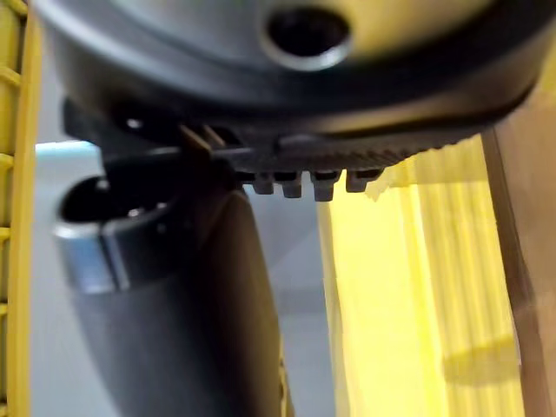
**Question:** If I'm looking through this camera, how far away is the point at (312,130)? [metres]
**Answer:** about 0.06 m

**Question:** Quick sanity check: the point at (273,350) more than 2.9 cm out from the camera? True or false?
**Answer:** true

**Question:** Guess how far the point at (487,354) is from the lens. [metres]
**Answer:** about 0.13 m

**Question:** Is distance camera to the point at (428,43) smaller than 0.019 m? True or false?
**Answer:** false

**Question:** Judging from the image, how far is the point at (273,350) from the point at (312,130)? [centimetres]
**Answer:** about 6 cm

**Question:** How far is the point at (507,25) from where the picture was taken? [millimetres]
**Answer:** about 44 mm

